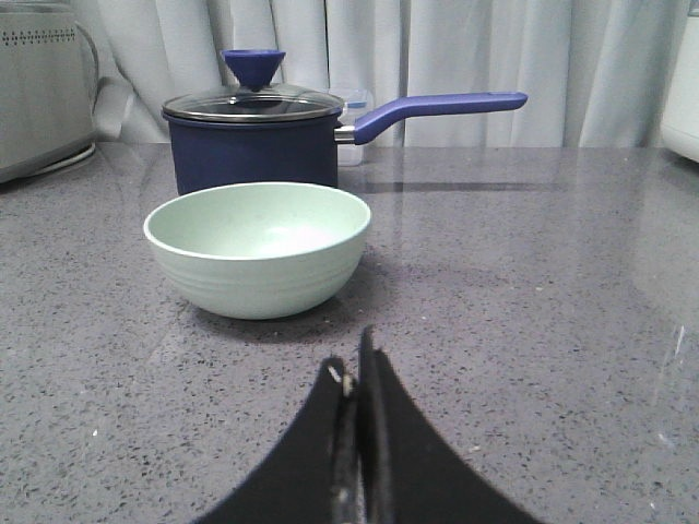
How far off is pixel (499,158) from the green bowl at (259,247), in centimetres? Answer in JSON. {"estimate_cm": 41.1}
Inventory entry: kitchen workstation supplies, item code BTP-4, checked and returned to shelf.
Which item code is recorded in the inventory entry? BTP-4
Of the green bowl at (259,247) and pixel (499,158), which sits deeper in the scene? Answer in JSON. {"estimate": "pixel (499,158)"}
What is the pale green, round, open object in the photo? It is a bowl.
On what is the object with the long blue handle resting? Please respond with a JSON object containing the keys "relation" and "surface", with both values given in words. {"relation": "on", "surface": "speckled grey countertop"}
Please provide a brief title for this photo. Bowl and Lidded Pot on a Countertop
